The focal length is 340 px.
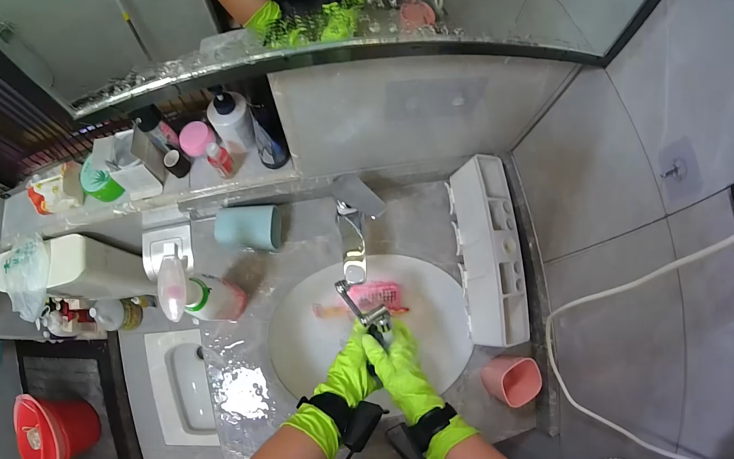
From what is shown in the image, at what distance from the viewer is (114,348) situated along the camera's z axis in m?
1.14

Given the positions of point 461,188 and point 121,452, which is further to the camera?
point 121,452

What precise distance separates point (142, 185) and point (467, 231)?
1.910ft

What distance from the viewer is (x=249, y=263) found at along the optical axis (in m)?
0.58

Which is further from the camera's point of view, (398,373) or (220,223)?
(220,223)

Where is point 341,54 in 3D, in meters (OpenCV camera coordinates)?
(-0.018, -0.150, 0.264)

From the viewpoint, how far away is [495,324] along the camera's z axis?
0.49 m

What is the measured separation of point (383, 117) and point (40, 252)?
29.23 inches

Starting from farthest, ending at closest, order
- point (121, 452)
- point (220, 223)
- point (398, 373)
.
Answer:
point (121, 452) > point (220, 223) > point (398, 373)

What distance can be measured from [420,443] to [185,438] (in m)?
1.29

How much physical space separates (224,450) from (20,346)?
5.831ft

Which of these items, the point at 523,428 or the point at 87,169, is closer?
the point at 87,169

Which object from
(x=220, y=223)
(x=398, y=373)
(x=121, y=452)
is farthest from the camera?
(x=121, y=452)

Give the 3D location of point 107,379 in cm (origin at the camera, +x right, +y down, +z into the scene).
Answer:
(-115.2, 69.4, 110.0)

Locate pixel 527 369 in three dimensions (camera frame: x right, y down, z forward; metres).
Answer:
(0.286, 0.237, 0.509)

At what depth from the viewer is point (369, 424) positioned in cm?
39.4

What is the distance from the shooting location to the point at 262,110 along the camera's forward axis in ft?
1.50

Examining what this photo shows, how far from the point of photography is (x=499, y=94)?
0.42 metres

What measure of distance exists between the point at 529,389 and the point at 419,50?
1.702ft

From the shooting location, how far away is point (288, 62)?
0.26 meters

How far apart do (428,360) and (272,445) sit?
0.38 m

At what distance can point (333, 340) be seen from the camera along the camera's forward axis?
686 mm

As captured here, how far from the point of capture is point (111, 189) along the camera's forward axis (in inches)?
19.33
